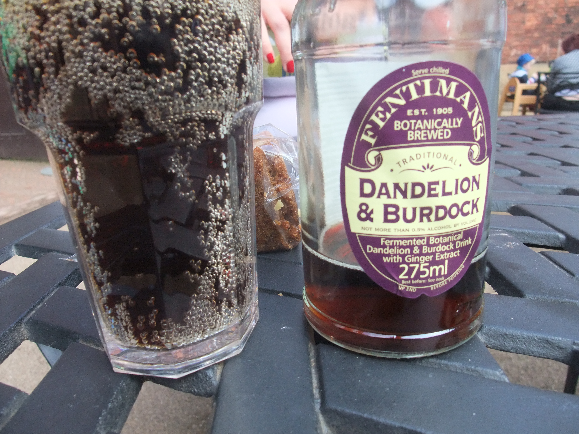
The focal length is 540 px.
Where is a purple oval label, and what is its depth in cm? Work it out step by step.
Position in the image: (418, 178)
Opposite edges: (404, 296), (430, 61)
Apparent size = √((430 - 404)² + (296 - 61)²) = 236 px
True size ≈ 7.6 cm
Depth = focal length × true size / apparent size = 540 × 7.6 / 236 = 17.4 cm
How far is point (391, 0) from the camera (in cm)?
17.2
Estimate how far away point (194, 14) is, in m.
0.159
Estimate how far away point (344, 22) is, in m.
0.179
